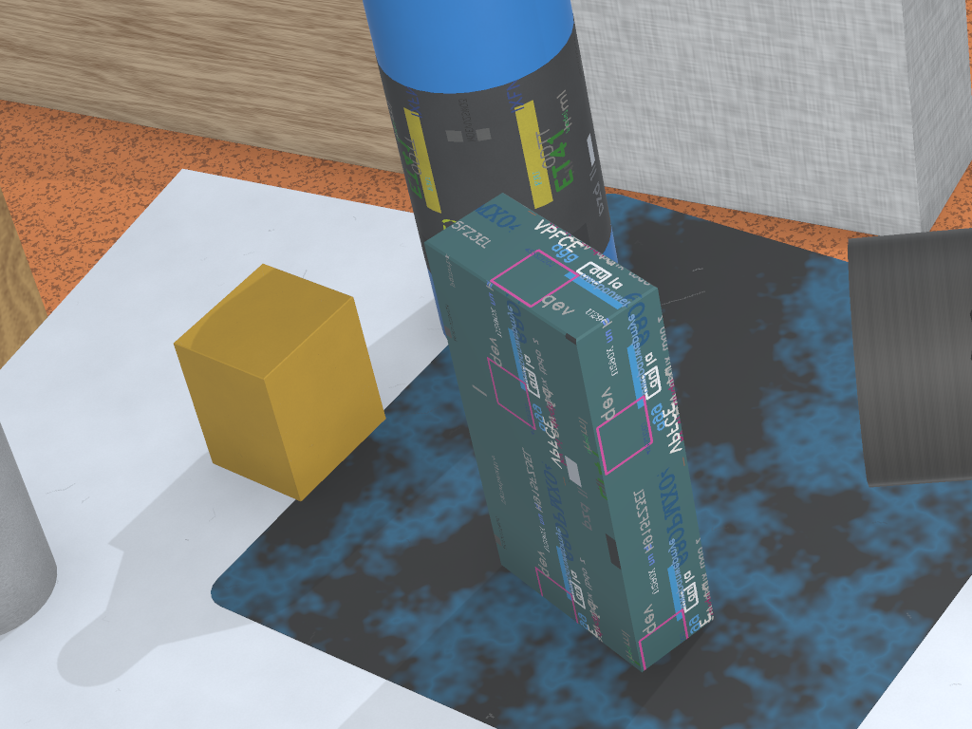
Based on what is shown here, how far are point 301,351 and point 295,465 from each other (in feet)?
0.18

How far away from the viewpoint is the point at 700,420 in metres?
1.17

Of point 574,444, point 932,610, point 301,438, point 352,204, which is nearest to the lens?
point 574,444

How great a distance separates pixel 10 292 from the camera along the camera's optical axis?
1.52m

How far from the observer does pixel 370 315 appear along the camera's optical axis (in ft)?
4.16

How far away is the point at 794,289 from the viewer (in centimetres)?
122.8

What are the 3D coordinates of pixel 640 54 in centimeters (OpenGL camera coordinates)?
(15.5, 31.1, -265.2)

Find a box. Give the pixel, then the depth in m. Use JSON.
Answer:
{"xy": [574, 426], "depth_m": 0.989}

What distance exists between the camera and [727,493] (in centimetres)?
113.4

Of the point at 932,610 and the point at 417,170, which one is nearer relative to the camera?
the point at 932,610

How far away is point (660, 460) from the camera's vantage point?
101.1 centimetres

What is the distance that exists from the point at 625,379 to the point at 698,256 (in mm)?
292

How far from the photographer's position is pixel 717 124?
266.4 centimetres

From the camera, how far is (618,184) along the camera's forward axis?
278.8 centimetres

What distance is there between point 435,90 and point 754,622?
0.26 m

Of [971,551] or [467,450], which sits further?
[467,450]

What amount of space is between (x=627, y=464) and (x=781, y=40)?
5.276 ft

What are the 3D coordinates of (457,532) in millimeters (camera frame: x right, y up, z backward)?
(-12, -73, -1144)
